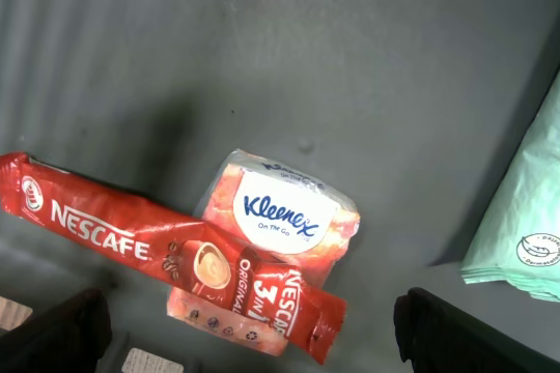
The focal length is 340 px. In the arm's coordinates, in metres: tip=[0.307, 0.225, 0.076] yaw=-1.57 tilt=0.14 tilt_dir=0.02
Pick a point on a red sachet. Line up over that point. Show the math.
Red sachet: at (154, 238)
Going straight down, the gripper lands at: (254, 267)
Error right in the image ≈ -0.039 m
Error up in the image ≈ 0.002 m
Image right, in the arm's axes = (cos(yaw), sin(yaw)) = (cos(-1.57), sin(-1.57)) = (0.001, -1.000)
Image up, in the arm's axes = (-sin(yaw), cos(yaw)) = (1.000, 0.001)
Move = error right * image right + error up * image up = -0.039 * (0.001, -1.000) + 0.002 * (1.000, 0.001) = (0.002, 0.039) m
Target = tip + move = (0.307, 0.225) + (0.002, 0.039) = (0.309, 0.264) m
Length of the move = sqrt(0.002^2 + 0.039^2) = 0.039 m
Lined up before the move (within 0.02 m)? 0.039 >= 0.02, so no
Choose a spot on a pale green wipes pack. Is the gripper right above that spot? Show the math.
Pale green wipes pack: at (529, 247)
Going straight down, the gripper lands at: (254, 267)
Error right in the image ≈ 0.101 m
Error up in the image ≈ 0.004 m
Image right, in the arm's axes = (cos(yaw), sin(yaw)) = (cos(-1.57), sin(-1.57)) = (0.001, -1.000)
Image up, in the arm's axes = (-sin(yaw), cos(yaw)) = (1.000, 0.001)
Move = error right * image right + error up * image up = 0.101 * (0.001, -1.000) + 0.004 * (1.000, 0.001) = (0.004, -0.101) m
Target = tip + move = (0.307, 0.225) + (0.004, -0.101) = (0.311, 0.124) m
Length of the move = sqrt(0.004^2 + (-0.101)^2) = 0.101 m
Lined up (within 0.02 m)? 0.101 >= 0.02, so no
